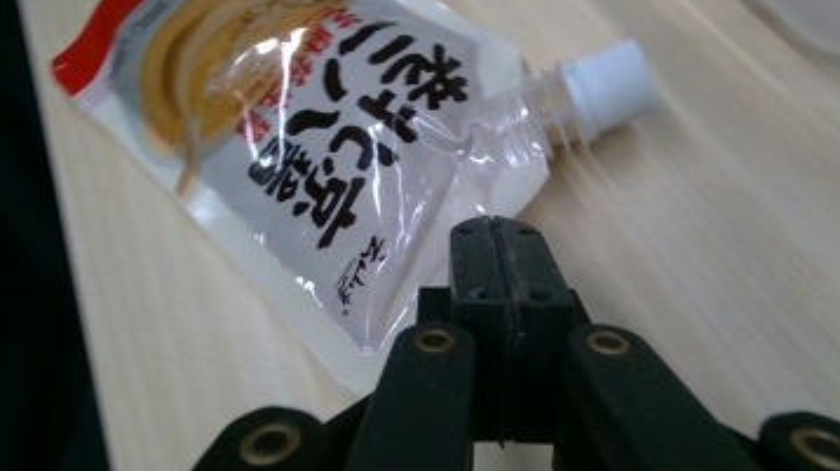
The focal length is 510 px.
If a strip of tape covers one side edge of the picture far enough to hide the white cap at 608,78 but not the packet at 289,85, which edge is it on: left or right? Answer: Right.
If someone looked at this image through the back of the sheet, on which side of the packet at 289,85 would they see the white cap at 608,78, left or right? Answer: Left.
